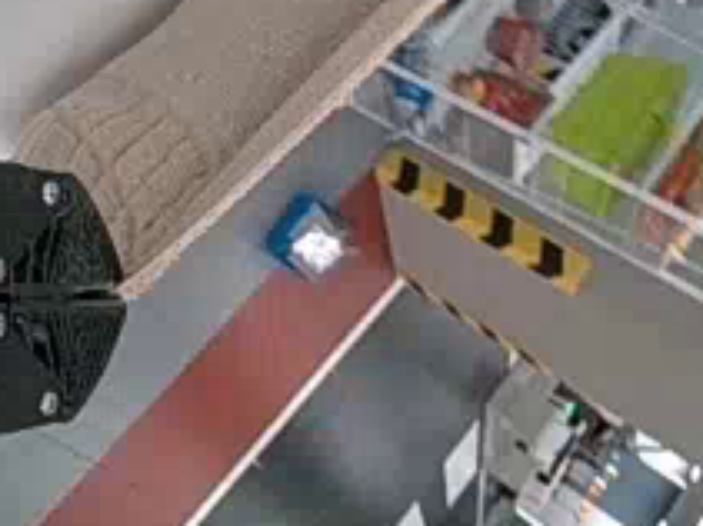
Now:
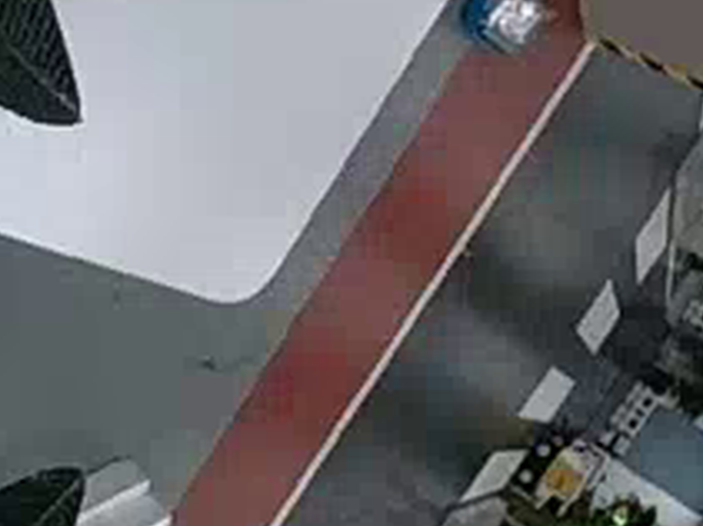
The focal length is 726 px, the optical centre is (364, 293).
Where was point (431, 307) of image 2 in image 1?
[216, 515]
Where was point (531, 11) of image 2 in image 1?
[335, 246]
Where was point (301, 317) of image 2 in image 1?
[52, 517]
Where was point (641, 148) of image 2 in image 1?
[448, 379]
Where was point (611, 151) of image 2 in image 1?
[420, 378]
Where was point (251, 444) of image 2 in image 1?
out of view
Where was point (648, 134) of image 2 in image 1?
[458, 367]
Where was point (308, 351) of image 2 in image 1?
out of view
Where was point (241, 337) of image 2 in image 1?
out of view
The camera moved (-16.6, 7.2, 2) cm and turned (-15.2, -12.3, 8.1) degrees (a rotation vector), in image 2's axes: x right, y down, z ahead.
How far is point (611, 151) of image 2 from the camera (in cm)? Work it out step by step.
In image 1: (420, 378)
Lens distortion: small
Without the rotation = (420, 378) rotated by (15.2, 12.3, -8.1) degrees = (581, 163)
Parallax in x = 581 - 611 = -30 px
Pixels from centre = 581 - 364 = 217 px
Depth = (focal length * move right - pixels from centre * move ahead) / parallax = (726 * (-16.6) - 217 * 2) / (-30) = (-12051.6 - 434) / (-30) = -12485.6 / (-30) = 416.2 cm
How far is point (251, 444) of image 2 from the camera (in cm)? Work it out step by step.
In image 1: out of view, so can't triangulate
Depth: about 253.5 cm
